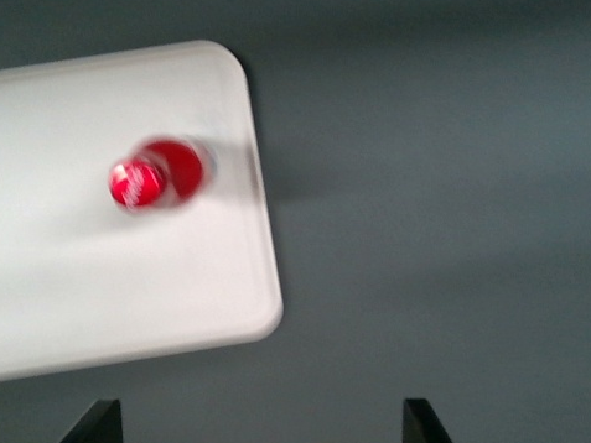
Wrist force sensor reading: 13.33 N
<question>Quick one: depth of pixel (301,47)?</question>
<answer>41.7 cm</answer>
<question>Which is farther away in this picture, the bottle at (151,175) or the tray at (10,267)?</question>
<answer>the tray</answer>
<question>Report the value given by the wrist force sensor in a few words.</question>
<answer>13.33 N</answer>
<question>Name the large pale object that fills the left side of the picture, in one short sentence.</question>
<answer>It is a white tray with rounded corners.</answer>
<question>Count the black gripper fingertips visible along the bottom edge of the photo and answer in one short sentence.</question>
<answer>There are two black gripper fingertips.</answer>
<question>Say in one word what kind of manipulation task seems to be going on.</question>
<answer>Grasping</answer>
<question>Give me the range from the camera to pixel (343,168).</question>
<answer>43.7 cm</answer>
<question>Tell me the distance from the camera to pixel (584,258).</question>
<answer>47.2 cm</answer>
